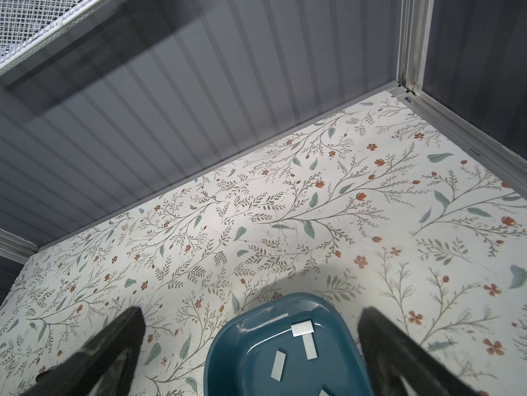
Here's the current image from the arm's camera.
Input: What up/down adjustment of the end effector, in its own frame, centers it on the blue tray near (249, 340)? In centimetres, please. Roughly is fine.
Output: down 20
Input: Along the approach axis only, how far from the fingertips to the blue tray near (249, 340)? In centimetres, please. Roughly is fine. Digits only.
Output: 12
